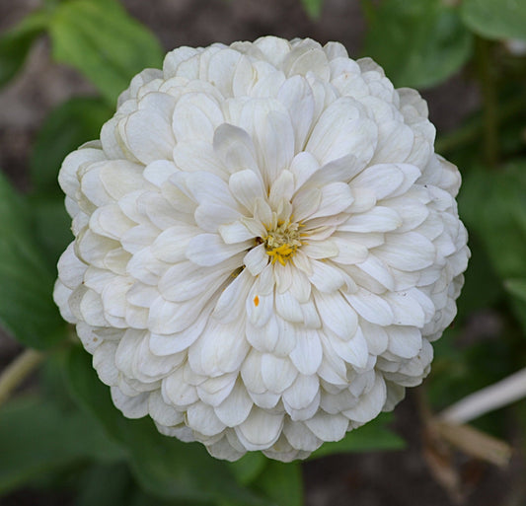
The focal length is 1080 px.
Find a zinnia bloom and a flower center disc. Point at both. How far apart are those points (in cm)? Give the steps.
Zinnia bloom: at (262, 247), depth: about 27.5 cm
Flower center disc: at (282, 241), depth: about 27.8 cm
Difference in the image plane: about 0.6 cm
Depth difference = 27.8 - 27.5 = 0.3 cm
Straight-line distance = sqrt(difference in the image plane^2 + depth difference^2) = sqrt(0.6^2 + 0.3^2) = 0.7 cm
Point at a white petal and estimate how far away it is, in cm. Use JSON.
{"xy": [298, 108], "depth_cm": 26.7}
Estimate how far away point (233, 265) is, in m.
0.274
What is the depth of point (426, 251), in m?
0.265
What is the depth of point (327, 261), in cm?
27.5
